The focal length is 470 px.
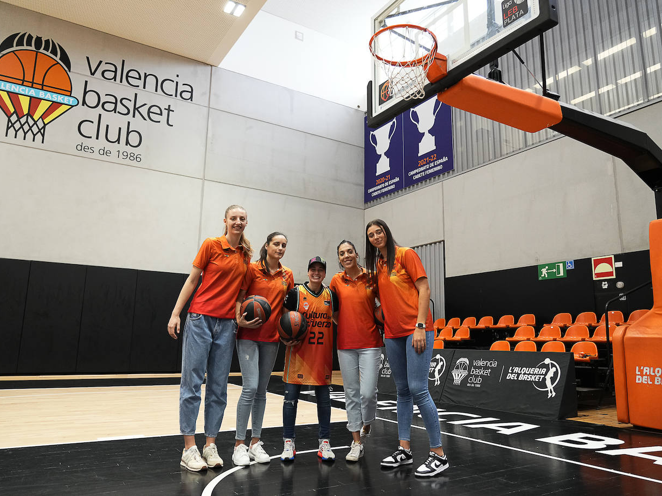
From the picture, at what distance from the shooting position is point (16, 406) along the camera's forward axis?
551 centimetres

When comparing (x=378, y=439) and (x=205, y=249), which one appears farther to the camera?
(x=378, y=439)

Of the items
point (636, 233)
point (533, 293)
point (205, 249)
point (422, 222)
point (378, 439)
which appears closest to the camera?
point (205, 249)

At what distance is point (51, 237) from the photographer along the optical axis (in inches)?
382

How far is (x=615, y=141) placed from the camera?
444cm

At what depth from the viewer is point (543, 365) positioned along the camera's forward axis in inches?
212

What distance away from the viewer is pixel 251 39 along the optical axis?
40.9 ft

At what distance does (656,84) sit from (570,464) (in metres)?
7.19

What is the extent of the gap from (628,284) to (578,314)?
1.02 metres

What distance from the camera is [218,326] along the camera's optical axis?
309 centimetres

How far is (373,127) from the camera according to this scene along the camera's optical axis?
495 cm

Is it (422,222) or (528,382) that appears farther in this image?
(422,222)

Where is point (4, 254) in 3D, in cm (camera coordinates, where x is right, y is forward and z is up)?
(-640, 927, -13)

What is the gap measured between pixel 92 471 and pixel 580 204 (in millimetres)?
8500

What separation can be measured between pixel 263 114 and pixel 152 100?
9.10 ft

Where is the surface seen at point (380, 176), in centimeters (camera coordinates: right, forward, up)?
(141, 1325, 203)

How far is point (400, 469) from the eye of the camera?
301 centimetres

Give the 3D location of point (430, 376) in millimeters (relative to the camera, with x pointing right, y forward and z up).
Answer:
(1424, 6699, -1838)

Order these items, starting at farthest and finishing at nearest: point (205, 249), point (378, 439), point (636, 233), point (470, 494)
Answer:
point (636, 233) → point (378, 439) → point (205, 249) → point (470, 494)

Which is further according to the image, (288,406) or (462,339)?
(462,339)

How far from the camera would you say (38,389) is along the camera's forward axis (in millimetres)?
7309

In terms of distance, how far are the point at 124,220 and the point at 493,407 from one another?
849 cm

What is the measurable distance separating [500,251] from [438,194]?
2.29m
